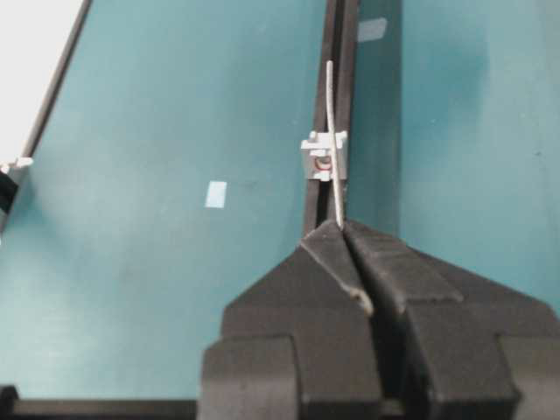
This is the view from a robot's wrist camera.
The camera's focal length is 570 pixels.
Of pixel <14, 47> and pixel <482, 77>, which sits deeper in the scene?
Pixel <14, 47>
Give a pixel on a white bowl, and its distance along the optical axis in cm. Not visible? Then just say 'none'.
none
Can you estimate how far pixel <83, 347> is from the fitting @ <323, 157>? Not visible? Then just say 'none'.
16.0 cm
